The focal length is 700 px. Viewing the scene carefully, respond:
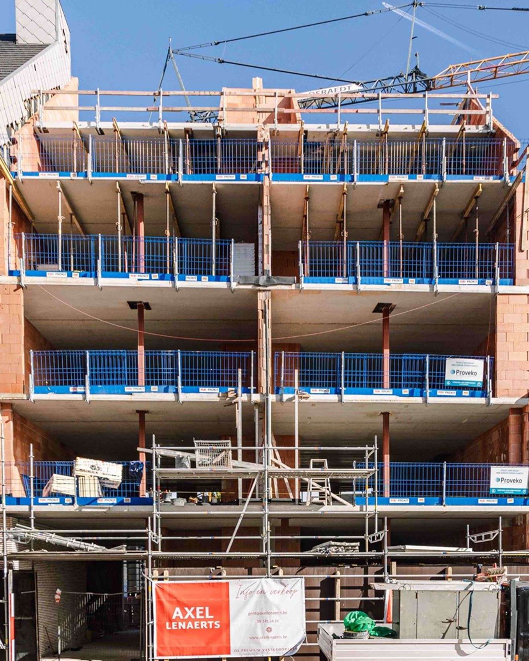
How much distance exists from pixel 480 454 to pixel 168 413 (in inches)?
427

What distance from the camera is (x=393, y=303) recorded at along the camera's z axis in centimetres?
2205

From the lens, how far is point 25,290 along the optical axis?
68.1 ft

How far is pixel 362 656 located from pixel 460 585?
91.5 inches

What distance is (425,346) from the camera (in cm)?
2613

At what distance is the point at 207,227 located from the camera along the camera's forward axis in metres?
25.1

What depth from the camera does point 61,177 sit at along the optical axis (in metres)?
21.2

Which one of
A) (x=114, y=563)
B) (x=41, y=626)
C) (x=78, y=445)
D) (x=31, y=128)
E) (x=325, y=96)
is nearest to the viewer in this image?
(x=41, y=626)

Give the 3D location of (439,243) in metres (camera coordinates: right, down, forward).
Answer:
(6.11, -2.96, 25.42)

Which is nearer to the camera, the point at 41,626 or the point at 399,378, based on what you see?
the point at 41,626

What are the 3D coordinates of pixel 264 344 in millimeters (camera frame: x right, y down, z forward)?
(8, 445, 20254)

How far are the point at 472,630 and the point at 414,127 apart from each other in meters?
15.5

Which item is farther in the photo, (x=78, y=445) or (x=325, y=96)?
(x=325, y=96)

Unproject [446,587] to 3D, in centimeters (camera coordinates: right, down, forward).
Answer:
(344, 483, 1272)

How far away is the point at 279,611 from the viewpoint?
1463 centimetres

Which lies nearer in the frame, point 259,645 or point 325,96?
point 259,645

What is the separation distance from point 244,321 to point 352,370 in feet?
13.3

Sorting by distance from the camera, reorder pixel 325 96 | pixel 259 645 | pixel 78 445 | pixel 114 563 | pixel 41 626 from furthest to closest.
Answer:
pixel 325 96, pixel 114 563, pixel 78 445, pixel 41 626, pixel 259 645

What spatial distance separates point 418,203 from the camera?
23.3m

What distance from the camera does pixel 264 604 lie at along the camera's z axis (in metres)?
14.6

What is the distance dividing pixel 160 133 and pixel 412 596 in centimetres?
1582

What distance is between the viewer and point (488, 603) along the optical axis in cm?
1253

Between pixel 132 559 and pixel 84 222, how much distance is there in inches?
513
